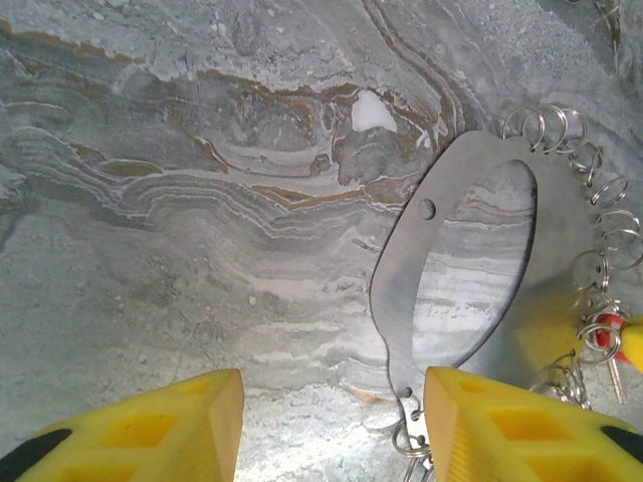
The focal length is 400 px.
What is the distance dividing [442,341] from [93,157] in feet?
0.48

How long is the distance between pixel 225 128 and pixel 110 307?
0.07 meters

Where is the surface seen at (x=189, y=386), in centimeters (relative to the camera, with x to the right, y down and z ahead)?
(-2.8, 3.0, 8.1)

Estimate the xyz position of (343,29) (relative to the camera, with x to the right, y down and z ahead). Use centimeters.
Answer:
(0.7, -8.7, 16.1)

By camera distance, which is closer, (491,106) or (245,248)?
(245,248)

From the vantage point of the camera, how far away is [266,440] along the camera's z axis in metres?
0.13

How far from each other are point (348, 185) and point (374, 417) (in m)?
0.09

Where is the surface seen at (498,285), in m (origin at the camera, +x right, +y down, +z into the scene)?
(0.080, 0.020, 0.182)

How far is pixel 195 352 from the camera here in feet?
0.41

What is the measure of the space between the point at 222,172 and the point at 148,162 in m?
0.02

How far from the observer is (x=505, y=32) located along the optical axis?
203mm

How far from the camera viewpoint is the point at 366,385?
0.15 meters

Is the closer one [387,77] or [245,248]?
[245,248]

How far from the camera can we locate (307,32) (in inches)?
6.07

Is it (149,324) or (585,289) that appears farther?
(585,289)

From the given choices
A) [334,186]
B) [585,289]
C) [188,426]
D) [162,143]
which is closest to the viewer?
[188,426]

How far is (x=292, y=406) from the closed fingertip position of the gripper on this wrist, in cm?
5.1

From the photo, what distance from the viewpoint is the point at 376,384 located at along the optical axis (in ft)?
0.49

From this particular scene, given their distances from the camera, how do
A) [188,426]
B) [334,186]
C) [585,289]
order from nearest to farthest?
[188,426] < [334,186] < [585,289]

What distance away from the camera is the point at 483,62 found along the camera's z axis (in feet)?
0.64

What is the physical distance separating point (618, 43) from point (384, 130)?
196 millimetres

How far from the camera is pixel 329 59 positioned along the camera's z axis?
0.515 feet

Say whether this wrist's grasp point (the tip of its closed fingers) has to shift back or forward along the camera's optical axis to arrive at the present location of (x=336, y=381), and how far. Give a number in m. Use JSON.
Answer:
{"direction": "forward", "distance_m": 0.051}

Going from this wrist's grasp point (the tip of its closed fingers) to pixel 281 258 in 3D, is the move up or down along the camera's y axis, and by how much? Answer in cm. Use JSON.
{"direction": "up", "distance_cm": 2.9}

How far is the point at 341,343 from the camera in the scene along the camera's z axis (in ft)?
0.48

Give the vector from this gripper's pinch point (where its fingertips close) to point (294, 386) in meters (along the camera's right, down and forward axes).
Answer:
(-0.012, 0.016, 0.045)

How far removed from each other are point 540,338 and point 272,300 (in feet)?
0.45
